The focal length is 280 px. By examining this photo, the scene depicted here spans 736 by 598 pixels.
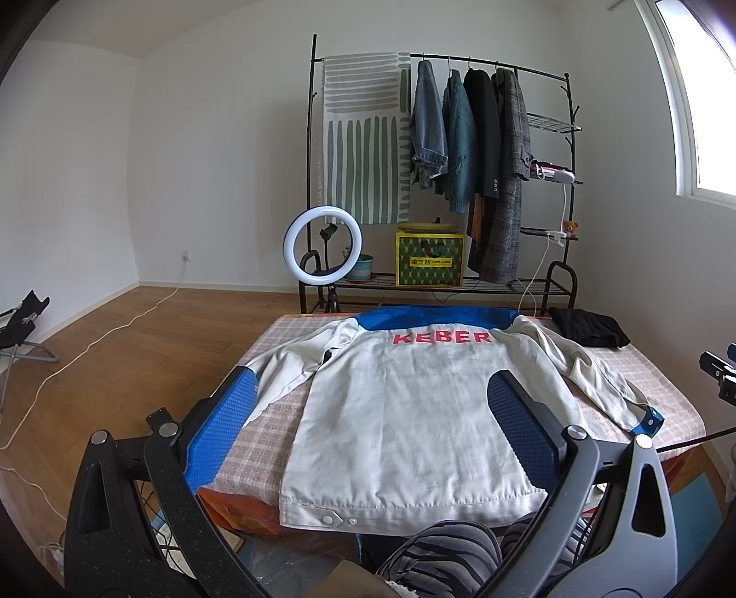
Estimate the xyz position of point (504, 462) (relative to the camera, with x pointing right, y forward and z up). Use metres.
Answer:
(0.197, 0.329, -0.249)

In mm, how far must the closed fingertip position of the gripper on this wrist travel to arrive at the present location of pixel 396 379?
492

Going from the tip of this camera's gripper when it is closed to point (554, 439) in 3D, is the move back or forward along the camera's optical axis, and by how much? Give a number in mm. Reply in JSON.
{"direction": "back", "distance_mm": 63}

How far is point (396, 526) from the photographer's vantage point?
302mm

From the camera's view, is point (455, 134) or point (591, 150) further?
point (591, 150)

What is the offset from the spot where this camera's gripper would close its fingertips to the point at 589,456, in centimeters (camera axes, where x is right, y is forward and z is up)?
(6.5, -7.5, -1.4)

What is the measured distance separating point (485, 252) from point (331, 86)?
43.95 inches

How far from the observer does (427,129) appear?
3.288 feet

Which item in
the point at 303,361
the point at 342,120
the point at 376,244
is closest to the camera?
the point at 303,361

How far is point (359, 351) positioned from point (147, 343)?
1286 mm

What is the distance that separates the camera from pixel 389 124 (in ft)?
3.939

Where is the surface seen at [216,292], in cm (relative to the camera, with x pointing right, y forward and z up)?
(-113.8, 190.4, 0.0)

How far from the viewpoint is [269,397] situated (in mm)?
531

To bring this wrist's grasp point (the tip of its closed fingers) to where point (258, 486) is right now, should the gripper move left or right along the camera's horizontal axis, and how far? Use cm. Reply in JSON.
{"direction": "left", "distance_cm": 17.2}

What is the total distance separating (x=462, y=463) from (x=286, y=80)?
2.056 metres

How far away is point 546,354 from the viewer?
612mm

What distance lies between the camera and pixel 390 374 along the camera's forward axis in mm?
613

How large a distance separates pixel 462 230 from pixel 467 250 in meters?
0.111

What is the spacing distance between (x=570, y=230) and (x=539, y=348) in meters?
0.995

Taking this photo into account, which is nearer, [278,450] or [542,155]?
[278,450]

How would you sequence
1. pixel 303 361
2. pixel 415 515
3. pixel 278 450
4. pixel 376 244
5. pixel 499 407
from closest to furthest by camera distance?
pixel 499 407, pixel 415 515, pixel 278 450, pixel 303 361, pixel 376 244

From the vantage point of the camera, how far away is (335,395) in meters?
0.554

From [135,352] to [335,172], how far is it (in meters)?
1.406

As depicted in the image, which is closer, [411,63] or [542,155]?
[411,63]

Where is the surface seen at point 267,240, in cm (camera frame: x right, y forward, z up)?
(-67.6, 178.4, 34.0)

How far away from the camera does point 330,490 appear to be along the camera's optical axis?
0.346 meters

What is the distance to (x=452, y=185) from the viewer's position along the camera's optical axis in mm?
1098
